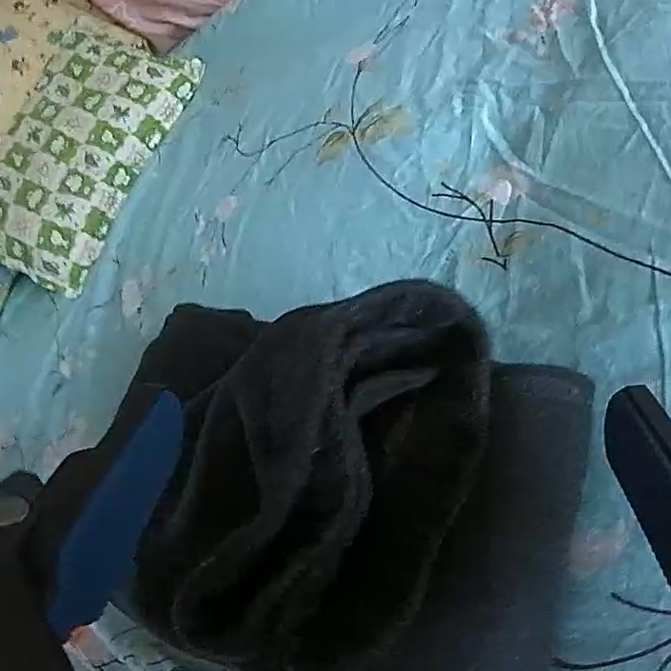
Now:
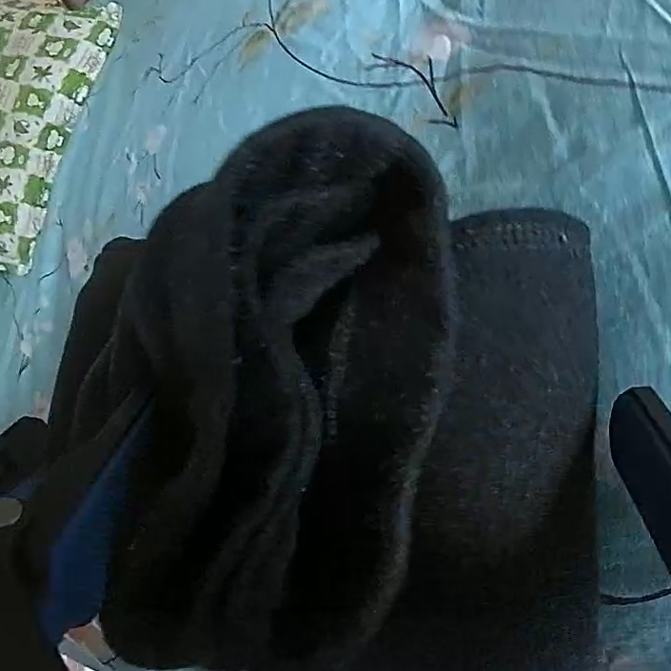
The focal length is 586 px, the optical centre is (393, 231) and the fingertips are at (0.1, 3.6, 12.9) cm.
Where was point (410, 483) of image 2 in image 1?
[433, 549]
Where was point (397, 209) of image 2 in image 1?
[455, 357]
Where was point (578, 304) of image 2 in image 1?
[574, 443]
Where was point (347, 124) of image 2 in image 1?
[428, 293]
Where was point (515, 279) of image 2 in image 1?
[531, 417]
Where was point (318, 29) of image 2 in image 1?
[395, 145]
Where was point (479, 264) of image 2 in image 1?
[507, 403]
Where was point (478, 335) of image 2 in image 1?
[497, 451]
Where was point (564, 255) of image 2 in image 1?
[571, 405]
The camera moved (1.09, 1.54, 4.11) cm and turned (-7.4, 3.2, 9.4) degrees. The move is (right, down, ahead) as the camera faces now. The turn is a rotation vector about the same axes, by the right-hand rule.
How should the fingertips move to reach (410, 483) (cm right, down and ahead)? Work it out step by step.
Match in image 1: (433, 549)
Lens distortion: too large to triangulate
Depth ≈ 10.2 cm
Right of the camera ≈ 0.3 cm
Down from the camera ≈ 4.7 cm
From the fingertips = (right, down, depth) − fingertips = (0.3, 4.7, 10.2) − (0.1, 3.6, 12.9) = (0.2, 1.1, -2.7) cm
Between the fingers? maybe
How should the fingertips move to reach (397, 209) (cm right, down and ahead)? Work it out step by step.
Match in image 1: (455, 357)
Lens distortion: small
With the camera's turn undone = (455, 357) rotated by (7.4, -3.2, -9.4) degrees = (435, 271)
Shift in y = 271 − 209 = 62 px
Pixels from centre = 271 − 231 = 40 px
Depth = (focal length × move down − pixels from centre × move ahead) ÷ shift = (586 × 1.54 − 40 × 4.11) ÷ 62 = (902.44 − 164.4) ÷ 62 = 738.04 ÷ 62 = 11.9 cm
Right of the camera = (x − centre x) × depth ÷ focal length = (397 − 393) × 11.9 ÷ 586 = 0.1 cm
Down from the camera = (y − centre y) × depth ÷ focal length = (209 − 231) × 11.9 ÷ 586 = -0.4 cm
From the fingertips = (right, down, depth) − fingertips = (0.1, -0.4, 11.9) − (0.1, 3.6, 12.9) = (0.0, -4.0, -1.0) cm
Between the fingers? no
